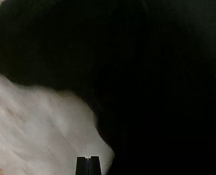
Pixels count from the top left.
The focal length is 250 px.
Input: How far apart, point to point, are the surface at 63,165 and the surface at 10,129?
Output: About 7.1 centimeters.
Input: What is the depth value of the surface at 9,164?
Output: About 23.7 centimeters.
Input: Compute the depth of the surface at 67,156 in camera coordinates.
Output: About 24.4 centimeters.
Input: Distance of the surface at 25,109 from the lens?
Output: About 25.9 centimeters.
